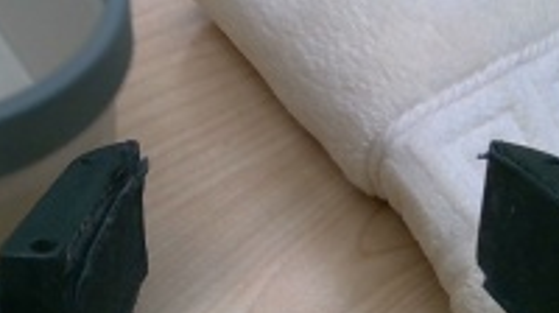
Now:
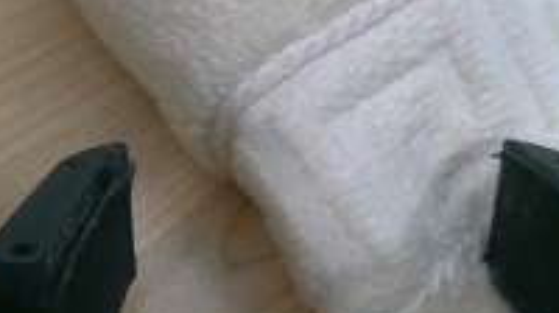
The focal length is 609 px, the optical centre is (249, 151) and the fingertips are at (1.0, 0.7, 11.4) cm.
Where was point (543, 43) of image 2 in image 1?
out of view
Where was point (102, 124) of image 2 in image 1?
[277, 161]
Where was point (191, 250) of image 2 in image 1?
[335, 245]
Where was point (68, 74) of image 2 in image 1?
[252, 129]
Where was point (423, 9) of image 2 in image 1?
[495, 88]
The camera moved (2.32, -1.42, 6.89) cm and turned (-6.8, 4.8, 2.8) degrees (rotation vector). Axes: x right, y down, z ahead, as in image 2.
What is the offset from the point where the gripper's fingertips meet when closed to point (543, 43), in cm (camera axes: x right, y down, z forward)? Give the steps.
Same point in image 1: out of view, so can't triangulate
Depth ≈ 10.8 cm
Right of the camera = (x − centre x) × depth ÷ focal length = (543 − 249) × 10.8 ÷ 609 = 5.2 cm
Down from the camera = (y − centre y) × depth ÷ focal length = (43 − 151) × 10.8 ÷ 609 = -1.9 cm
Offset = (right, down, depth) − fingertips = (5.2, -1.9, 10.8) − (1.0, 0.7, 11.4) = (4.2, -2.6, -0.6) cm
Between the fingers? no
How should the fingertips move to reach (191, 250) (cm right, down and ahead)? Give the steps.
Same point in image 1: (335, 245)
Lens distortion: small
Corrected for the turn = (335, 245) rotated by (6.8, -4.8, -2.8) degrees = (285, 169)
Disparity in x = 285 − 191 = 94 px
Pixels from centre = 285 − 249 = 36 px
Depth = (focal length × move right − pixels from centre × move ahead) ÷ disparity = (609 × 2.32 − 36 × 6.89) ÷ 94 = (1412.88 − 248.04) ÷ 94 = 1164.84 ÷ 94 = 12.4 cm
Right of the camera = (x − centre x) × depth ÷ focal length = (191 − 249) × 12.4 ÷ 609 = -1.2 cm
Down from the camera = (y − centre y) × depth ÷ focal length = (250 − 151) × 12.4 ÷ 609 = 2.0 cm
Offset = (right, down, depth) − fingertips = (-1.2, 2.0, 12.4) − (1.0, 0.7, 11.4) = (-2.2, 1.3, 1.0) cm
Between the fingers? maybe
